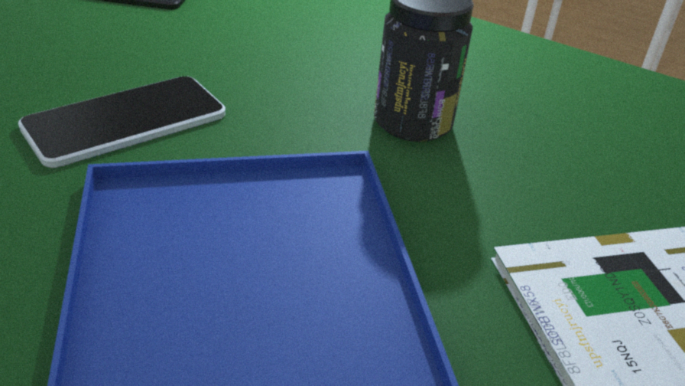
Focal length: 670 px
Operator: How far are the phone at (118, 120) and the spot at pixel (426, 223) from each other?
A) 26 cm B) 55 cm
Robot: A
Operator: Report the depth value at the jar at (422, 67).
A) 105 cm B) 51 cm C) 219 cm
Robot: B
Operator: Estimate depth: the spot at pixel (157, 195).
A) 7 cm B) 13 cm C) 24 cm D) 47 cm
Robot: D
